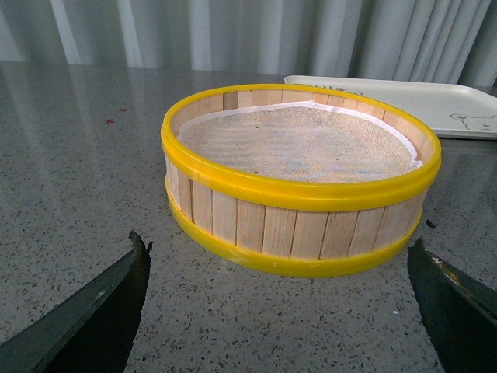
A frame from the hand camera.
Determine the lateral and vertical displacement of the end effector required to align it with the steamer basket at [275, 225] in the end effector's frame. Right 0.7 cm, down 3.8 cm.
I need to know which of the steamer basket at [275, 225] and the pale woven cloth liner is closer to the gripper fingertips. The steamer basket.
